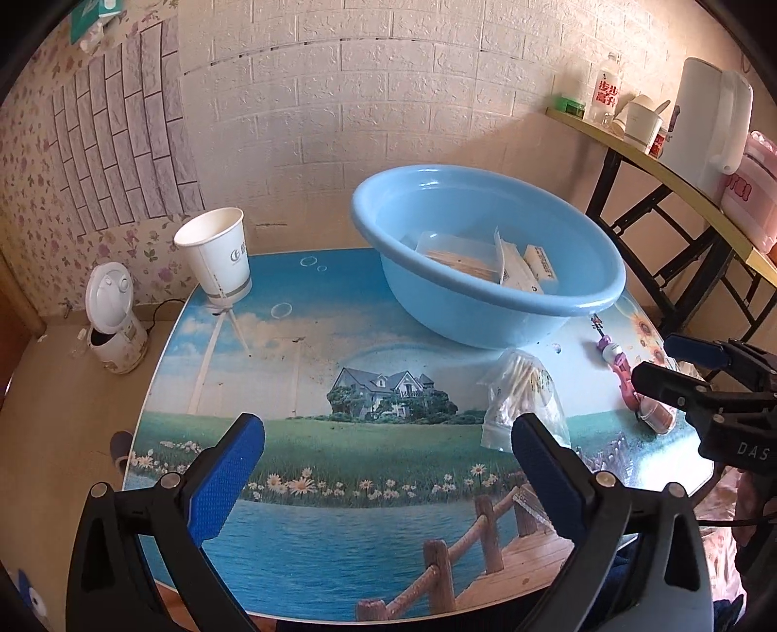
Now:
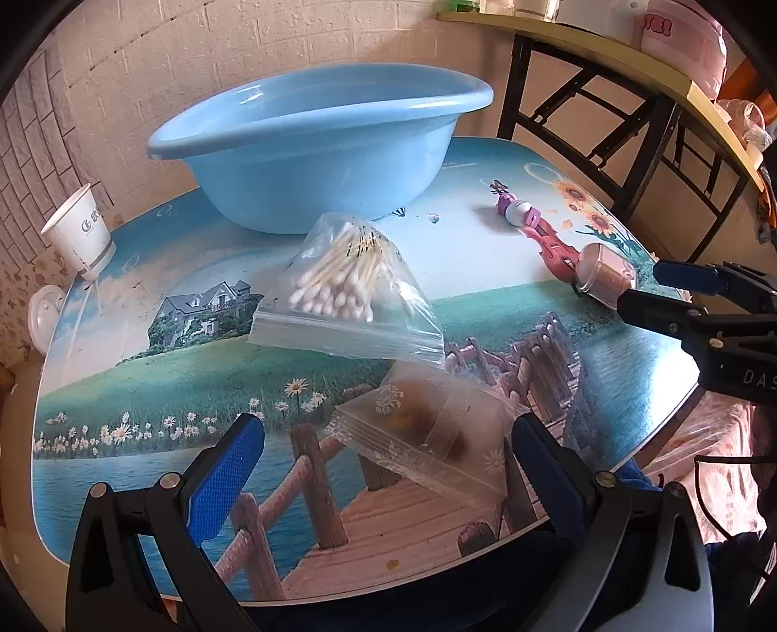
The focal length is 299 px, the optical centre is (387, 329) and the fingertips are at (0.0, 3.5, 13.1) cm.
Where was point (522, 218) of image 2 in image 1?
[614, 358]
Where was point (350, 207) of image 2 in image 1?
[519, 340]
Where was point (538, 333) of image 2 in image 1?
[613, 446]
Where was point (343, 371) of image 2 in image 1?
[509, 461]
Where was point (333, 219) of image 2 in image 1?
[516, 354]
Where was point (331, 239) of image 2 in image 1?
[518, 373]
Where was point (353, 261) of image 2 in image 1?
[535, 394]
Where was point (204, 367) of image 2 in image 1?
[401, 444]
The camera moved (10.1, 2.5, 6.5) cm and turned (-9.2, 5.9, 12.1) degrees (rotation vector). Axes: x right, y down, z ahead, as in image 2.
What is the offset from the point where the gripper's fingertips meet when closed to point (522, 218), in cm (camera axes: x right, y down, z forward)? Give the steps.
In image 1: (614, 358)
Lens distortion: too large to triangulate
Depth by eye ≈ 18.9 cm
Right of the camera ≈ 9.7 cm
Down from the camera ≈ -8.0 cm
From the fingertips = (right, down, depth) - fingertips = (9.7, -8.0, 18.9) - (0.0, 3.5, 13.1) = (9.7, -11.5, 5.8) cm
Between the fingers? no
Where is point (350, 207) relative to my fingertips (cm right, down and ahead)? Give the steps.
In image 1: (519, 340)
Lens distortion: too large to triangulate
Depth by eye ≈ 16.6 cm
Right of the camera ≈ -2.2 cm
Down from the camera ≈ -7.2 cm
From the fingertips = (right, down, depth) - fingertips = (-2.2, -7.2, 16.6) - (0.0, 3.5, 13.1) = (-2.2, -10.7, 3.5) cm
Between the fingers? no
